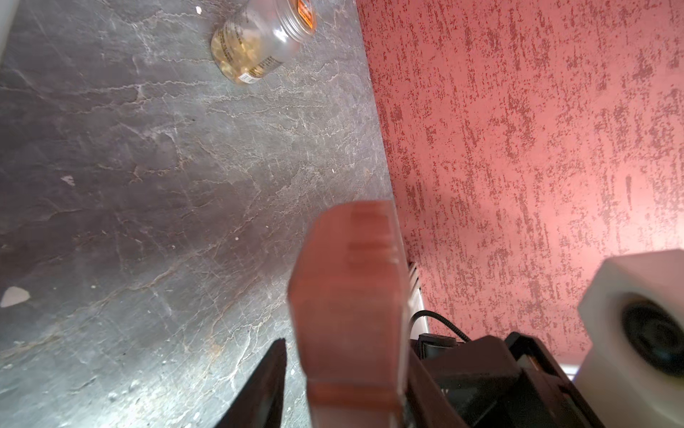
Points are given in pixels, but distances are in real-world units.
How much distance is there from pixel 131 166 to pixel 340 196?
275 millimetres

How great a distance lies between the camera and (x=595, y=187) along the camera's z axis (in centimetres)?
49.9

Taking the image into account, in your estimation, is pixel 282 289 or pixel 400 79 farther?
pixel 400 79

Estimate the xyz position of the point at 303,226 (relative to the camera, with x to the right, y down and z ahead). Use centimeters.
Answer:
(-5.0, 1.4, 31.0)

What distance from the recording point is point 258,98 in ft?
0.893

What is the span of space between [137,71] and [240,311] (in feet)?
0.635

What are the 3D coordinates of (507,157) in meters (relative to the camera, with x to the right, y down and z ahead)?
(0.376, -0.121, 0.557)

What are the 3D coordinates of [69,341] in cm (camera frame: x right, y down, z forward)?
(-14.8, 6.5, 12.9)

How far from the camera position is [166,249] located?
0.175m

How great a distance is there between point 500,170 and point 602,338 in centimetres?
57.7

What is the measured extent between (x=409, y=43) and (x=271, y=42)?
527mm

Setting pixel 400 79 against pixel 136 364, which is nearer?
pixel 136 364

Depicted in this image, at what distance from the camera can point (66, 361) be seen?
5.03 inches

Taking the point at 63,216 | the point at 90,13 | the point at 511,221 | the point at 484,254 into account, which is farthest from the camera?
the point at 484,254

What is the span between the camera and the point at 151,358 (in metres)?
0.159

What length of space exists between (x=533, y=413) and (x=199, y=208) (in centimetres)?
23.7

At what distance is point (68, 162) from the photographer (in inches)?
5.44

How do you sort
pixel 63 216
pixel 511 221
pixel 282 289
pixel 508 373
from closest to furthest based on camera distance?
pixel 508 373
pixel 63 216
pixel 282 289
pixel 511 221

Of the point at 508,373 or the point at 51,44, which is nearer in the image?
the point at 508,373

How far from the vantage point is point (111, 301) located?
0.146 meters

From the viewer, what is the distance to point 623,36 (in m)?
0.442

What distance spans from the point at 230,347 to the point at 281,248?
3.94 inches

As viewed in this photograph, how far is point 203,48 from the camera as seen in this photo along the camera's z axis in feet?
0.729
